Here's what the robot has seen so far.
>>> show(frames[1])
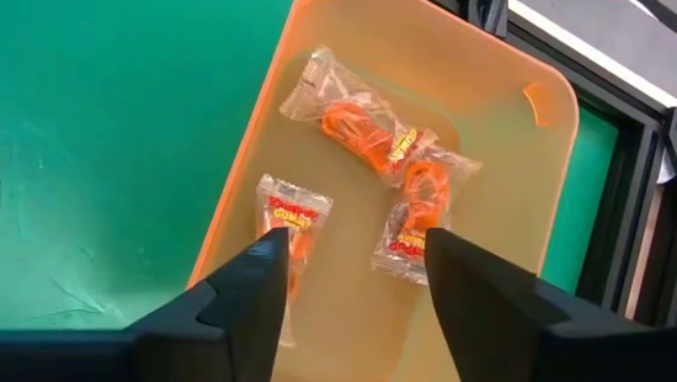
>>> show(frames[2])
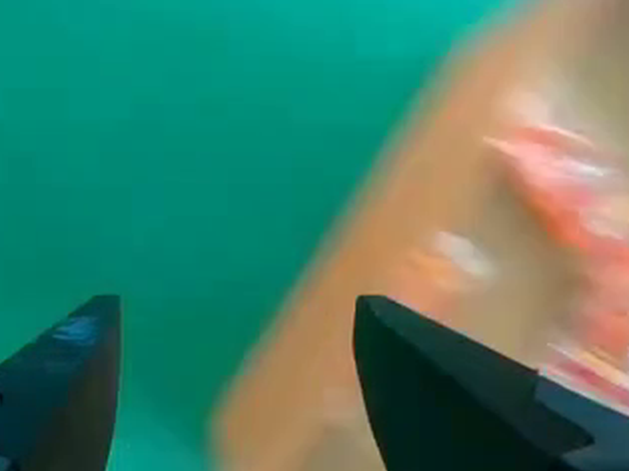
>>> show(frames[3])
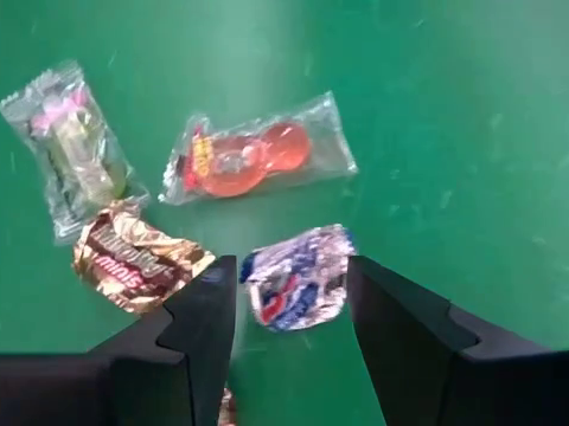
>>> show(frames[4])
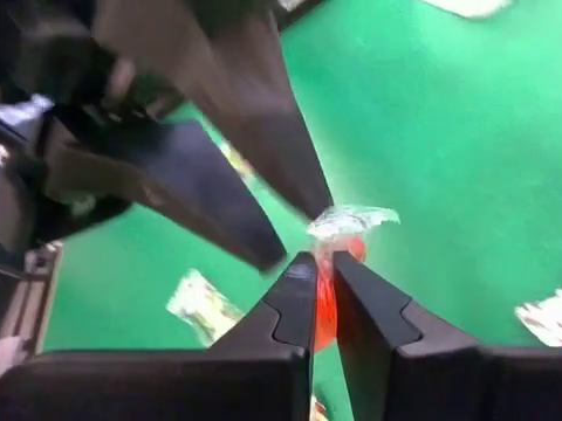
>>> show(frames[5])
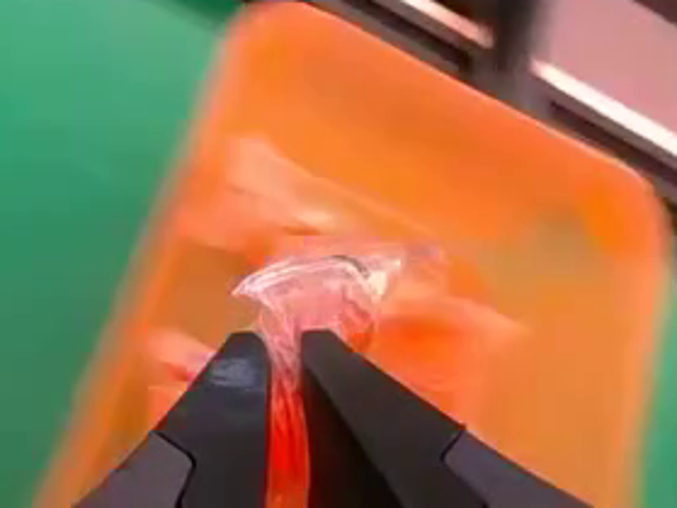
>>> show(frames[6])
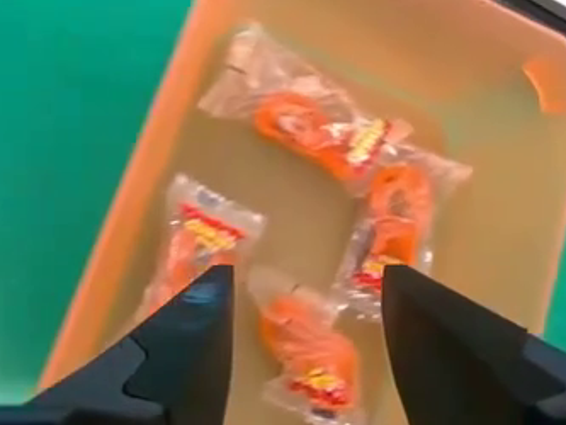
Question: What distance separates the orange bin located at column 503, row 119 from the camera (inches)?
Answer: Somewhere near 8.3 in.

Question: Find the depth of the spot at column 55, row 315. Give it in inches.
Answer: Close to 7.5 in.

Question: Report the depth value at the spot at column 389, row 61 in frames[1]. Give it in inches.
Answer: The camera is 7.5 in from the spot at column 389, row 61 in frames[1].

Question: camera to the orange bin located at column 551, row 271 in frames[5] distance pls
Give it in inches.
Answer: That's 10.0 in.

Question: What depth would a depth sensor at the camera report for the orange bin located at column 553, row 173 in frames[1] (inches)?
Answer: 6.8 in from the camera.

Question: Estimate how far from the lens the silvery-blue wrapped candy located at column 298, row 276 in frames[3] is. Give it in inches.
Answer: Maybe 5.0 in.

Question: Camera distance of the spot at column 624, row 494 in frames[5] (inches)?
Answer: About 8.0 in.

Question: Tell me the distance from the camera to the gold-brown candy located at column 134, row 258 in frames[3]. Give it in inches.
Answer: It's roughly 5.0 in from the lens.

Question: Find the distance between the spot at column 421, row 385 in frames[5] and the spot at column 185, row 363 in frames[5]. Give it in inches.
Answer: 2.8 in

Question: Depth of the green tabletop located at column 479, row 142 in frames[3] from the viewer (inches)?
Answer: 6.3 in or so.

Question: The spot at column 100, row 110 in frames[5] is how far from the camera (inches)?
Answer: About 9.4 in from the camera.

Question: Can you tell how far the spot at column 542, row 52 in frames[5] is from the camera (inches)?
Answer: It's 10.9 in away.

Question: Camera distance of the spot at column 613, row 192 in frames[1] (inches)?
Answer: Somewhere near 10.2 in.

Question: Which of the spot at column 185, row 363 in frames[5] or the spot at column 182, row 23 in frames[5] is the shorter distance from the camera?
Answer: Pretty sure it's the spot at column 185, row 363 in frames[5].

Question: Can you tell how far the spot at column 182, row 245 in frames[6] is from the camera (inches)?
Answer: That's 7.7 in.

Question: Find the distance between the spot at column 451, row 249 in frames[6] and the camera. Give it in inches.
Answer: Roughly 8.5 in from the viewpoint.

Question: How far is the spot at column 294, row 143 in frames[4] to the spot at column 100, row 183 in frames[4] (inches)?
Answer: About 2.6 in.

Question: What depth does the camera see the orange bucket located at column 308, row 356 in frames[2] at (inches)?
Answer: About 8.0 in from the camera.

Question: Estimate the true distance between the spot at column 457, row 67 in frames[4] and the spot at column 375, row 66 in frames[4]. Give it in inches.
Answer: It's about 3.0 in.

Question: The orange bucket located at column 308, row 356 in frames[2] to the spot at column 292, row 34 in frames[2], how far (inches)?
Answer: Straight line: 4.0 in.

